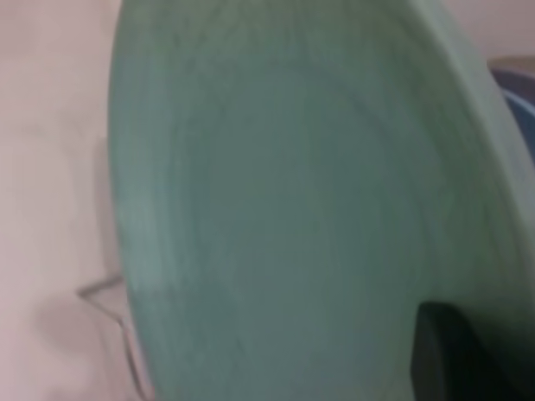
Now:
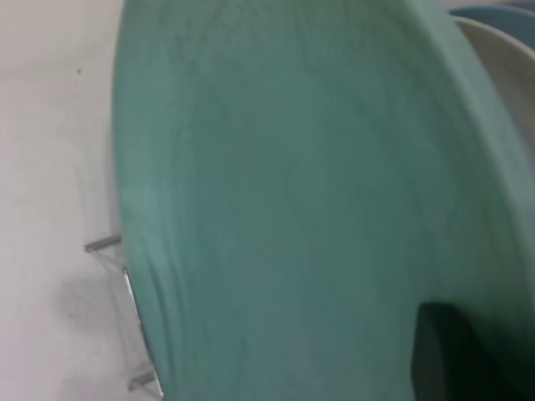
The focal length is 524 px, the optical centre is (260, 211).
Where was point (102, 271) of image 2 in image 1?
[97, 318]
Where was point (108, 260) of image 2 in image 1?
[101, 310]
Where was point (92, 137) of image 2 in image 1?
[88, 191]
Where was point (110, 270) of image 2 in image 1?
[104, 316]
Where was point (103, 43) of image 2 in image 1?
[98, 102]
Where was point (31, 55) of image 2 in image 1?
[30, 115]
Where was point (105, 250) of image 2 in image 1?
[98, 295]
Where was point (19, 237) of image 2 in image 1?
[18, 288]
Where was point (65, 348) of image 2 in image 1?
[61, 394]
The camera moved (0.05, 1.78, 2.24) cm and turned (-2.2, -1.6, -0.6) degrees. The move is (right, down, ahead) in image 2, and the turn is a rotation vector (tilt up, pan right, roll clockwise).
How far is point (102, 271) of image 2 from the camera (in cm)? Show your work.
Same point in image 1: (97, 318)
Lens distortion: small
Without the rotation = (97, 318) rotated by (2.2, 1.6, 0.6) degrees = (113, 295)
Shift in y = 295 - 271 = 24 px
Pixels from centre = 295 - 211 = 84 px
Depth = (focal length · move down - pixels from centre · move ahead) / shift = (524 · 1.78 - 84 · 2.24) / 24 = (932.72 - 188.16) / 24 = 744.56 / 24 = 31.0 cm
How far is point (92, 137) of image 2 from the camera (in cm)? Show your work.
Same point in image 1: (88, 191)
Lens distortion: small
Without the rotation = (88, 191) rotated by (2.2, 1.6, 0.6) degrees = (104, 169)
Shift in y = 169 - 137 = 32 px
Pixels from centre = 169 - 211 = -42 px
Depth = (focal length · move down - pixels from centre · move ahead) / shift = (524 · 1.78 - (-42) · 2.24) / 32 = (932.72 - (-94.08)) / 32 = 1026.8 / 32 = 32.1 cm
